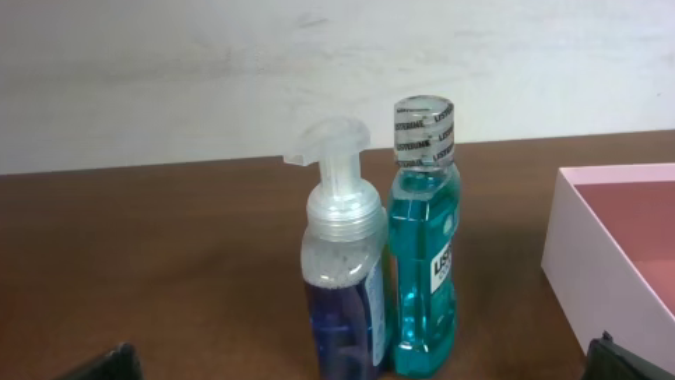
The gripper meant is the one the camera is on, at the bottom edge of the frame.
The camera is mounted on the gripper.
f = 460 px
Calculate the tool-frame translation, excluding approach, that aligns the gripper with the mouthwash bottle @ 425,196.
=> right: 3.2 cm; down: 3.0 cm
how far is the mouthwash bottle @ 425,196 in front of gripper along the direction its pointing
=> 15.0 cm
